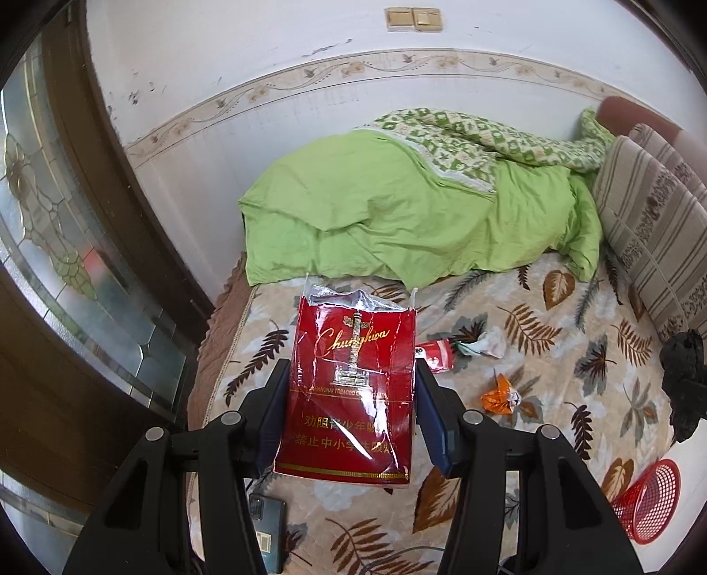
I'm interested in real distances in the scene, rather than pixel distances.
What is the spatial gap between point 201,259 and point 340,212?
0.772m

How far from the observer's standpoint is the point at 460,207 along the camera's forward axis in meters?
0.615

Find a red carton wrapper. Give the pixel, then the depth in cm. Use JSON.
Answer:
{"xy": [349, 389], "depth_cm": 10.1}

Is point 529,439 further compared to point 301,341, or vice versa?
point 301,341

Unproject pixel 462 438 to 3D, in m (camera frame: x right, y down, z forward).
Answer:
(0.034, 0.044, 0.070)

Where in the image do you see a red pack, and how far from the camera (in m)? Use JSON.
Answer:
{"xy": [435, 354], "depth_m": 0.512}

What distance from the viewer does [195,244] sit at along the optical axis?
1.006 meters

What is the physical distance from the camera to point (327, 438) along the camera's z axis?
93 millimetres

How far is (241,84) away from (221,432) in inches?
36.53

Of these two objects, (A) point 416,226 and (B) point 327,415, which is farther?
(A) point 416,226

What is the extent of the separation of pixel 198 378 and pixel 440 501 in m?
0.606

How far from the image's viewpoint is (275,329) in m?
0.653

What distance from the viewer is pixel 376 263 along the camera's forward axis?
641 mm

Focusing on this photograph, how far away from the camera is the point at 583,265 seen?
55.8 cm

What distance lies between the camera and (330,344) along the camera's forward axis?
0.107 meters

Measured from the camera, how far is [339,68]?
1.972 feet

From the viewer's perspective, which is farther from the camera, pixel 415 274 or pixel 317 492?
pixel 415 274

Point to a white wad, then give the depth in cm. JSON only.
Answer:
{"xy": [488, 344], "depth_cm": 48.8}

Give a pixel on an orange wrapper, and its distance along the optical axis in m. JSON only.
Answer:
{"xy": [502, 394], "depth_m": 0.409}

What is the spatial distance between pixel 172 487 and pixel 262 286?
734 mm

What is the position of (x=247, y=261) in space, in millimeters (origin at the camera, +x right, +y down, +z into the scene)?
(-314, -98, 768)
